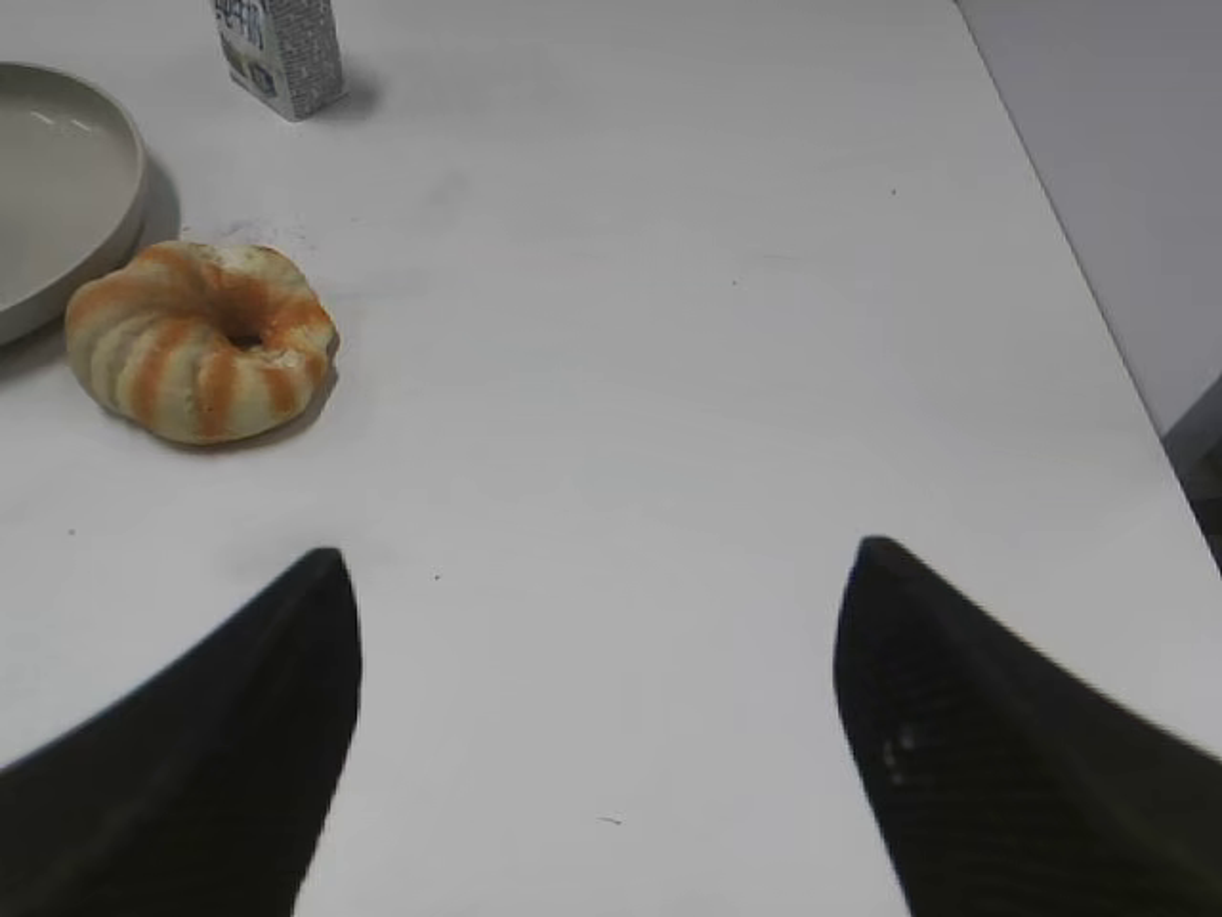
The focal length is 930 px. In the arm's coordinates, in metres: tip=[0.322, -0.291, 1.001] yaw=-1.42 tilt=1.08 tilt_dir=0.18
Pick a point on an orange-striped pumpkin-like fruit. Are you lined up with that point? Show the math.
Orange-striped pumpkin-like fruit: at (199, 341)
Going straight down, the gripper lands: below the image
Offset right in the image ≈ -0.177 m
Offset up in the image ≈ 0.221 m
Image right, in the arm's axes = (cos(yaw), sin(yaw)) = (cos(-1.42), sin(-1.42)) = (0.150, -0.989)
Image up, in the arm's axes = (-sin(yaw), cos(yaw)) = (0.989, 0.150)
Move = offset right * image right + offset up * image up = -0.177 * (0.150, -0.989) + 0.221 * (0.989, 0.150) = (0.192, 0.208) m
Goal = tip + move = (0.322, -0.291) + (0.192, 0.208) = (0.514, -0.083) m
Distance to move = sqrt(0.192^2 + 0.208^2) = 0.283 m
Lined up (within 0.02 m)? 0.283 >= 0.02, so no
